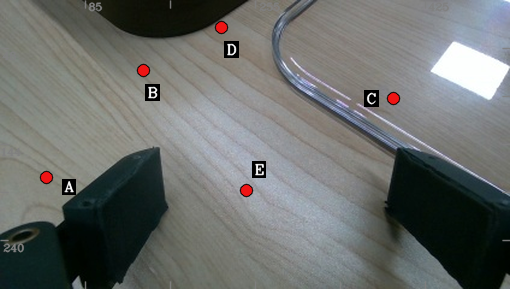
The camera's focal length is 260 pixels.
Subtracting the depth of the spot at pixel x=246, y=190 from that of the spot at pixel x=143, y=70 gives 28 mm.
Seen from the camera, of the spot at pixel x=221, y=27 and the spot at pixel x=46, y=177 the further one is the spot at pixel x=221, y=27.
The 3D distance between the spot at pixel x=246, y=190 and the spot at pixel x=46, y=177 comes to 82 mm.
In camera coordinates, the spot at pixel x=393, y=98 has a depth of 119 mm.
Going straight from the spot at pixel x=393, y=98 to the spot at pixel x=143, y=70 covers 120 mm.
